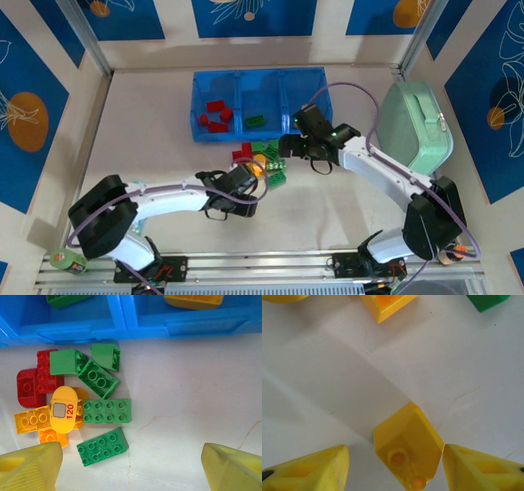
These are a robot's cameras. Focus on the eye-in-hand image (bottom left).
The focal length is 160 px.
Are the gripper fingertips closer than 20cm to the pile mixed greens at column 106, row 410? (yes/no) yes
